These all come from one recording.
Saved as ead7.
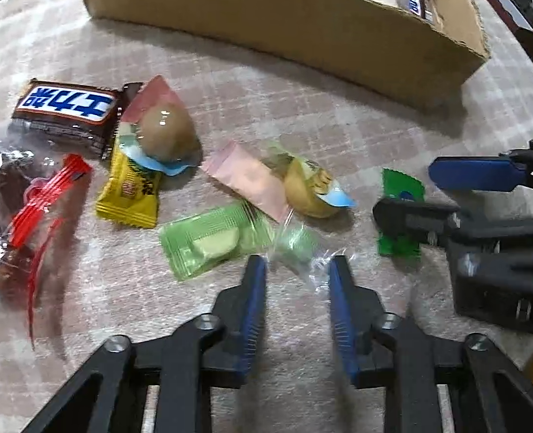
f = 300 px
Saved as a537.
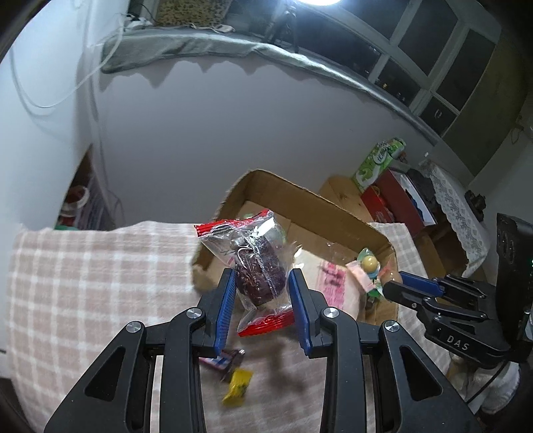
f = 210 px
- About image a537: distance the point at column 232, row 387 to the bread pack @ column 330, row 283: 165 mm.
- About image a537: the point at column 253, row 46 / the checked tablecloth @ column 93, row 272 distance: 572 mm.
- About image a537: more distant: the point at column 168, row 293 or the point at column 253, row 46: The point at column 253, row 46.
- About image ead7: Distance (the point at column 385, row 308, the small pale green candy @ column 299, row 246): 52 mm.
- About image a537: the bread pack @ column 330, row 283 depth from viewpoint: 233 mm.
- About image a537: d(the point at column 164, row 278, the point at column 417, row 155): 1279 mm.
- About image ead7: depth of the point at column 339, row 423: 114 mm.
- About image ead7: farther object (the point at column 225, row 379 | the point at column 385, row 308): The point at column 385, row 308.
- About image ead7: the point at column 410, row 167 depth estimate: 159 mm.
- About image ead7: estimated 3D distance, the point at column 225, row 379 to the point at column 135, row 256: 71 mm.
